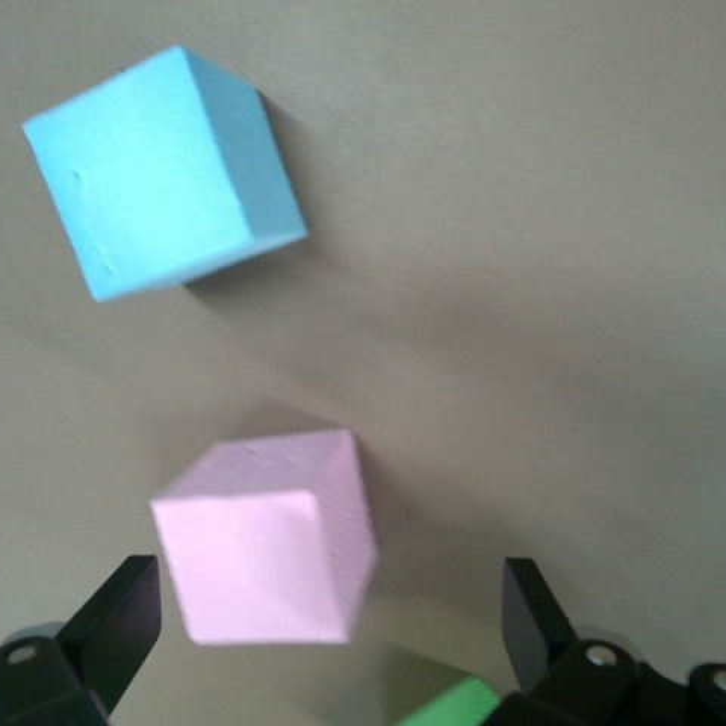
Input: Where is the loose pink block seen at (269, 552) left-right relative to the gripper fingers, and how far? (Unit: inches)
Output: 0.9 in to the left.
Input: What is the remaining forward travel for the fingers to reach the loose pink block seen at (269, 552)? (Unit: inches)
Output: 1.6 in.
